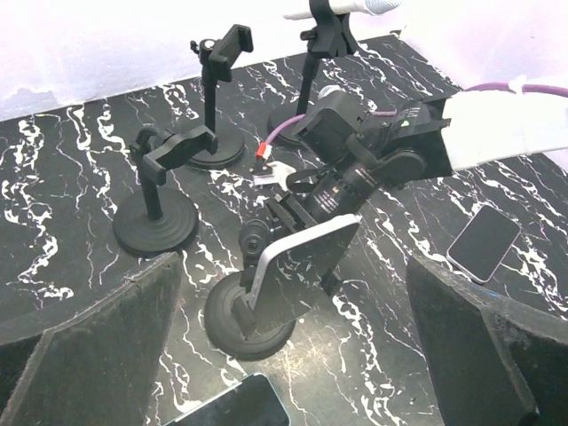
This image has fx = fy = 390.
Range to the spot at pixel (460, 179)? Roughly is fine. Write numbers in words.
Six hundred seventy-eight millimetres.
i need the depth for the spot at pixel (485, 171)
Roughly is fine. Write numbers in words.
Seven hundred one millimetres.
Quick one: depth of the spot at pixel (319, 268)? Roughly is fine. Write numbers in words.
Two hundred eighty millimetres.
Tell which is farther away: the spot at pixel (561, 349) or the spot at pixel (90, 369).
The spot at pixel (90, 369).
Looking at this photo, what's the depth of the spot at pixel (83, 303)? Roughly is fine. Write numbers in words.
Ninety-three millimetres.
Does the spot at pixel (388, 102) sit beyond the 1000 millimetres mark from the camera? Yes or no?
No.
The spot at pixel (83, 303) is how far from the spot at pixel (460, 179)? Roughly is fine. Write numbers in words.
Six hundred ninety-four millimetres.
